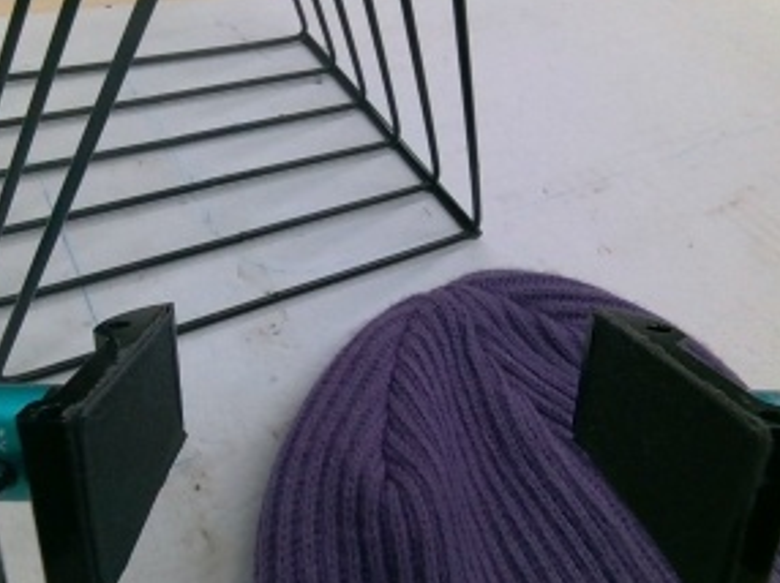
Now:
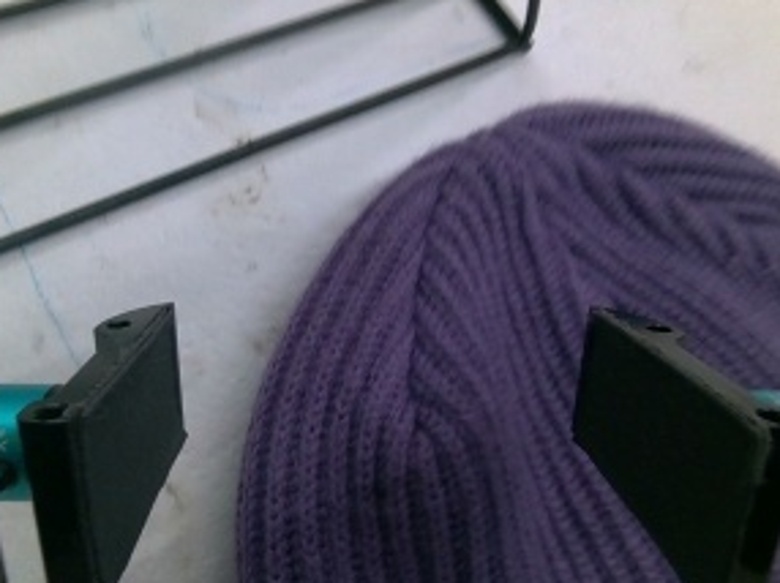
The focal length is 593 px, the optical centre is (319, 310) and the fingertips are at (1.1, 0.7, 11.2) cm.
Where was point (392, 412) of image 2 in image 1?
[369, 465]
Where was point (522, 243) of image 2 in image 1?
[466, 362]
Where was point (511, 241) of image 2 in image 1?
[458, 359]
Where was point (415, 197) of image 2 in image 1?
[389, 328]
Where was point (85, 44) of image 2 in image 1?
[165, 227]
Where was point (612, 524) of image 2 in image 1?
[539, 567]
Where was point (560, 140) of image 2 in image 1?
[492, 293]
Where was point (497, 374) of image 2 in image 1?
[448, 449]
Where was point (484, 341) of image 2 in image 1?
[437, 425]
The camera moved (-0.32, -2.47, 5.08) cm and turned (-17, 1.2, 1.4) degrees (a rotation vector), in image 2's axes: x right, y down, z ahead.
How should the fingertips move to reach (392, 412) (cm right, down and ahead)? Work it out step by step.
Same point in image 1: (369, 465)
Lens distortion: small
Without the rotation = (369, 465) rotated by (17, -1.2, -1.4) degrees = (357, 284)
Parallax in y = 284 - 412 = -128 px
Pixels from centre = 284 - 310 = -26 px
Depth = (focal length * move down - pixels from centre * move ahead) / parallax = (593 * (-2.47) - (-26) * 5.08) / (-128) = (-1464.71 - (-132.08)) / (-128) = -1332.63 / (-128) = 10.4 cm
Right of the camera = (x - centre x) * depth / focal length = (392 - 319) * 10.4 / 593 = 1.3 cm
Down from the camera = (y - centre y) * depth / focal length = (412 - 310) * 10.4 / 593 = 1.8 cm
Offset = (right, down, depth) - fingertips = (1.3, 1.8, 10.4) - (1.1, 0.7, 11.2) = (0.2, 1.1, -0.8) cm
Would the fingertips close on that exact spot? yes
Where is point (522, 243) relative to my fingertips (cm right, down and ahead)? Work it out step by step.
Same point in image 1: (466, 362)
Lens distortion: small
Without the rotation = (466, 362) rotated by (17, -1.2, -1.4) degrees = (455, 181)
Parallax in x = 455 - 522 = -67 px
Pixels from centre = 455 - 319 = 136 px
Depth = (focal length * move right - pixels from centre * move ahead) / parallax = (593 * (-0.32) - 136 * 5.08) / (-67) = (-189.76 - 690.88) / (-67) = -880.64 / (-67) = 13.1 cm
Right of the camera = (x - centre x) * depth / focal length = (522 - 319) * 13.1 / 593 = 4.5 cm
Down from the camera = (y - centre y) * depth / focal length = (243 - 310) * 13.1 / 593 = -1.5 cm
Offset = (right, down, depth) - fingertips = (4.5, -1.5, 13.1) - (1.1, 0.7, 11.2) = (3.4, -2.2, 1.9) cm
Would the fingertips close on that exact spot? no
